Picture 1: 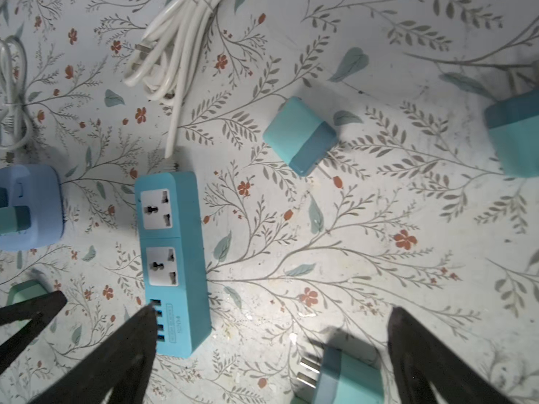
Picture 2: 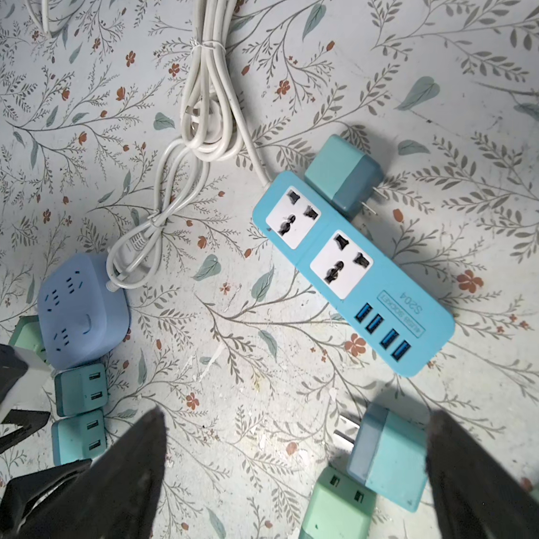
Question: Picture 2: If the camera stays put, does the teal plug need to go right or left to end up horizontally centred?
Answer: right

